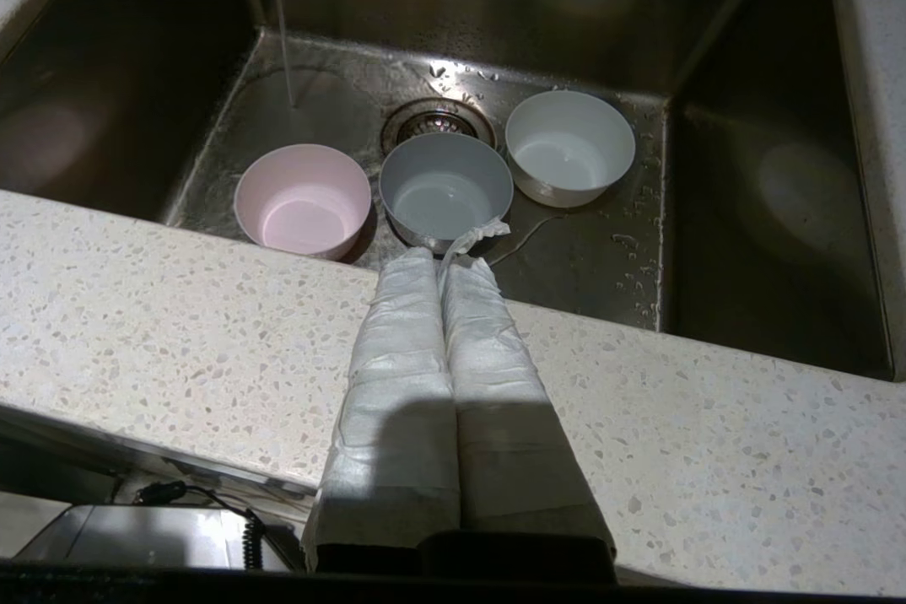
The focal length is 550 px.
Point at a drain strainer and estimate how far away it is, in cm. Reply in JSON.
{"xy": [431, 115], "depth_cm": 58.1}
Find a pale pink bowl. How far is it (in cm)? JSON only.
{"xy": [303, 197], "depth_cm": 52.9}
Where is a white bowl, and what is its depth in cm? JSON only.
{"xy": [569, 138], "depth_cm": 54.0}
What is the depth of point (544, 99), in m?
0.527
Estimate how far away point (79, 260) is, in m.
0.230
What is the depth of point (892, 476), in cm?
20.5
